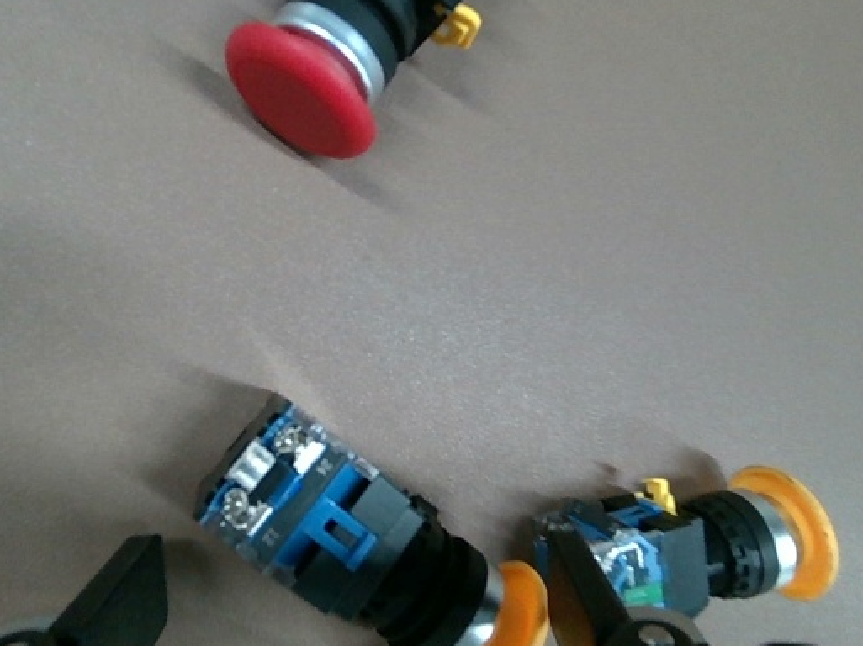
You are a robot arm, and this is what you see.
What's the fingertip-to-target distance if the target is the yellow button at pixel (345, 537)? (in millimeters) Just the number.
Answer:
34
